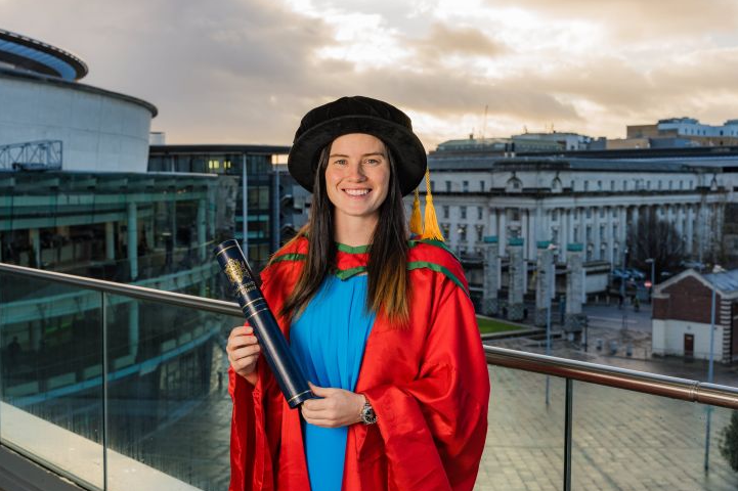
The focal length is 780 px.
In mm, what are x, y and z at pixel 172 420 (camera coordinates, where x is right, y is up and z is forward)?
(-1127, -1006, 4477)

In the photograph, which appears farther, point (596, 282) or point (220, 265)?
point (596, 282)

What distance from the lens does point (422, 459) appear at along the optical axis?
2045 mm

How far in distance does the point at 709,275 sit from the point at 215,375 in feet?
141

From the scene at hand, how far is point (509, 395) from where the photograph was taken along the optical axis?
125 inches

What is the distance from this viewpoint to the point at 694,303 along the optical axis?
4200 centimetres

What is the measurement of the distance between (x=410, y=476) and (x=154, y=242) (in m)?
21.3

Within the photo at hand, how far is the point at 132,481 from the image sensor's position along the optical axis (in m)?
4.11

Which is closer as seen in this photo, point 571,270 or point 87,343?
point 87,343

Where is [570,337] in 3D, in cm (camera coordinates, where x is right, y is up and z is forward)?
(1401, -636, 5461)

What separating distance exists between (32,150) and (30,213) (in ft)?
32.0

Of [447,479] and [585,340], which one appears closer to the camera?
[447,479]

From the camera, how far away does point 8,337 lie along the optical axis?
17.3ft

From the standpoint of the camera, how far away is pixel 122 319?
173 inches

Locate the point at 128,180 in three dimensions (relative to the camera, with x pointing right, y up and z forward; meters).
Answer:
(-6.44, 1.74, 20.82)

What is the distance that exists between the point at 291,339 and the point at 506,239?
78.2 m

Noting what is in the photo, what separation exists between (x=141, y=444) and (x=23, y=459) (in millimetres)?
850

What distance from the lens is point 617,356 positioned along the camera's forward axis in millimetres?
44644

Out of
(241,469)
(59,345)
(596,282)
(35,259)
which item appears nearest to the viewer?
(241,469)

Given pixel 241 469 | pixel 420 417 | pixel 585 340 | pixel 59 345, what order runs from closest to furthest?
pixel 420 417, pixel 241 469, pixel 59 345, pixel 585 340

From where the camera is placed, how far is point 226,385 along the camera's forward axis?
447 centimetres

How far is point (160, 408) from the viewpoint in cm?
459

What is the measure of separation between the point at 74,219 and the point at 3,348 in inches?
595
